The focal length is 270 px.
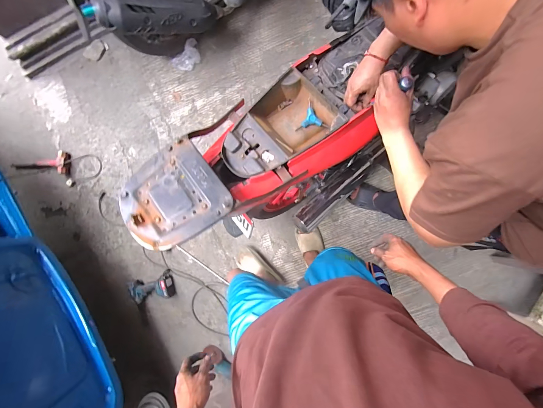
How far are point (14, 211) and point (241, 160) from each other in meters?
1.312

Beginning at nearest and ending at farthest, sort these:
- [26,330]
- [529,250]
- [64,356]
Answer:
1. [529,250]
2. [64,356]
3. [26,330]

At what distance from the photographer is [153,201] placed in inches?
25.29

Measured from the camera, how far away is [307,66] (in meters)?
0.801

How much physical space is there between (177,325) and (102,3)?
4.883 feet

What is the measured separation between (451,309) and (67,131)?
6.575ft

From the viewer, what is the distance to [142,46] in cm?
133.8

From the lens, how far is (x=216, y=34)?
152.4 centimetres

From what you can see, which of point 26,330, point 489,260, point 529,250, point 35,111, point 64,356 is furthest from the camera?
point 35,111

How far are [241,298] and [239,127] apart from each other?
461 millimetres

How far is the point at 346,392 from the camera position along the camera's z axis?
0.883 feet

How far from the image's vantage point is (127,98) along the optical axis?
162.3cm

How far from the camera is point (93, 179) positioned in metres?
1.582

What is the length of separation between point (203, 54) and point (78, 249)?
1.339m

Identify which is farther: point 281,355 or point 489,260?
point 489,260

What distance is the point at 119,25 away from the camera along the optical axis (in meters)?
1.023

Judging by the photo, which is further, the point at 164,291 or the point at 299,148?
the point at 164,291

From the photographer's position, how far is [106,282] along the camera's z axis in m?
1.564

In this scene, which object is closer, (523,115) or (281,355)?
(523,115)

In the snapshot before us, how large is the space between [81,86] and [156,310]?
137.5cm

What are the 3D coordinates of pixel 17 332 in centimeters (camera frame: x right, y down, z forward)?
(-102.5, 51.9, 109.7)

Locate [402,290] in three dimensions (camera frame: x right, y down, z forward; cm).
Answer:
(57.9, 38.2, 119.8)

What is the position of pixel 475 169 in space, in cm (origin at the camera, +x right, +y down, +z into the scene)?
(26.1, -4.4, 34.8)
